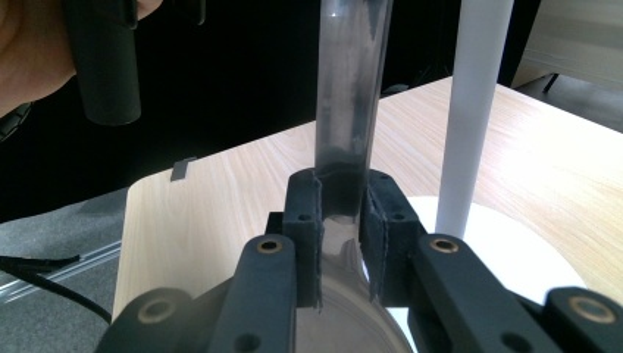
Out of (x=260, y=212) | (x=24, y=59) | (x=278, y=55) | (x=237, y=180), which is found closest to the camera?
(x=24, y=59)

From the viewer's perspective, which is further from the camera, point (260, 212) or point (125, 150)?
point (125, 150)

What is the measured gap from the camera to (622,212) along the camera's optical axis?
0.301m

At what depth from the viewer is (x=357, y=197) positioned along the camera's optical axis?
0.094 meters

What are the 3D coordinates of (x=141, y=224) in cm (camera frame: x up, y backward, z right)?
(-6.0, -39.3, -20.9)

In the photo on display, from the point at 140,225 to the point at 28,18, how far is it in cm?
29.9

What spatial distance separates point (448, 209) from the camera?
19.5 centimetres

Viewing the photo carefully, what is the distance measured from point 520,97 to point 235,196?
448mm

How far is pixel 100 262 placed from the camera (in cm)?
130.1

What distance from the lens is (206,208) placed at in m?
0.400

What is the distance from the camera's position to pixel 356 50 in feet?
0.255

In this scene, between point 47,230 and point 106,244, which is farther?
point 47,230

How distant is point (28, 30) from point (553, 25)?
1730 millimetres

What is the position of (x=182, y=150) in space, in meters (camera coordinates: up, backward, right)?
(0.097, -1.226, -0.492)

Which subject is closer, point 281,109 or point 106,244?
point 281,109

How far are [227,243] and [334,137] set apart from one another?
0.288 meters

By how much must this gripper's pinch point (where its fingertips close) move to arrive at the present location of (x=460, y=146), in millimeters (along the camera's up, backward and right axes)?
(22, -53, 69)

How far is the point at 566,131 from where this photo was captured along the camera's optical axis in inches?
16.03

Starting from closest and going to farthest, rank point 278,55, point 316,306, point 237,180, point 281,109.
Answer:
point 316,306 → point 237,180 → point 278,55 → point 281,109

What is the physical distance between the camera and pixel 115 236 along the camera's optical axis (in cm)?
141.8

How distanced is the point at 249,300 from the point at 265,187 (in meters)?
0.361

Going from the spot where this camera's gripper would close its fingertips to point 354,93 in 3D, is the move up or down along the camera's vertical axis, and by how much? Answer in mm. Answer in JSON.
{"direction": "up", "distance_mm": 28}

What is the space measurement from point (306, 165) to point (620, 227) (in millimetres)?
329

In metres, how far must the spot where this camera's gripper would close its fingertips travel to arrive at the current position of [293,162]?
0.338

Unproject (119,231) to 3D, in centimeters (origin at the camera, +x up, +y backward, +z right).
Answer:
(-25.1, -143.4, -86.3)

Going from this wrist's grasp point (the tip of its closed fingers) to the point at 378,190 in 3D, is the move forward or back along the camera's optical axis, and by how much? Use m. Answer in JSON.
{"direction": "back", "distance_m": 0.021}

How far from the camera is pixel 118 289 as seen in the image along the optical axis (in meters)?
0.321
